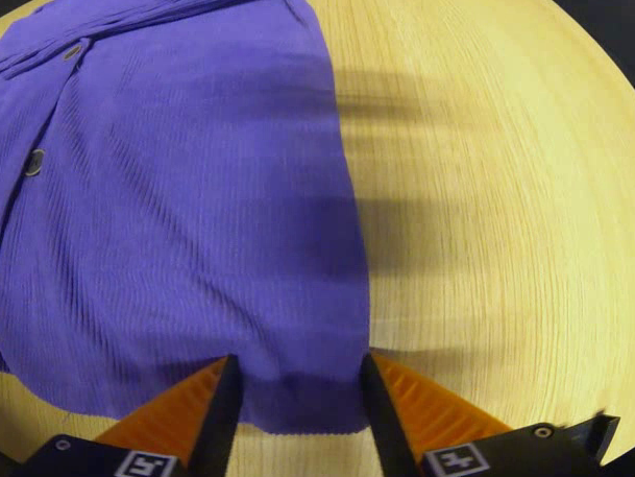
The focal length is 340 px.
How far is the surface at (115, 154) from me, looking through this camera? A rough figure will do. It's about 16 cm away.
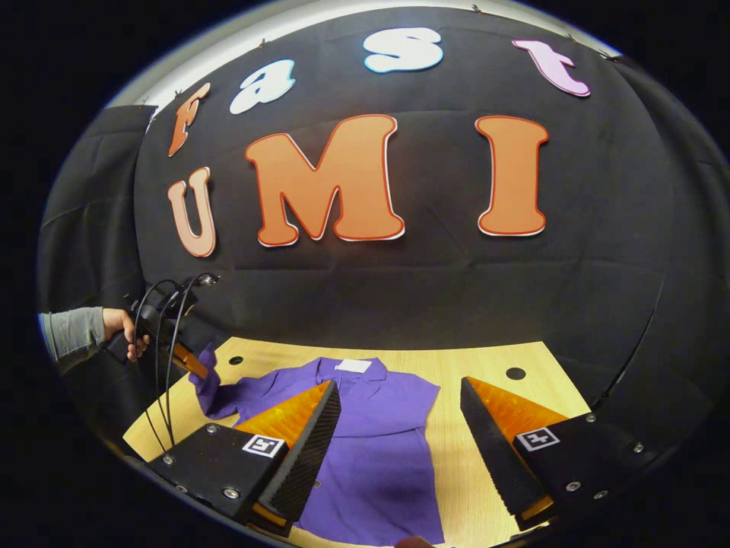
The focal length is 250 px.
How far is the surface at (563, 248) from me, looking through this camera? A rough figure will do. It's about 43 cm away.
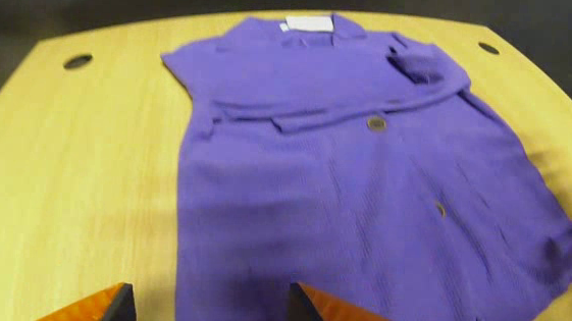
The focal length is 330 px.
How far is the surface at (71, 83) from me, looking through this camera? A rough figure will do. It's about 43 cm away.
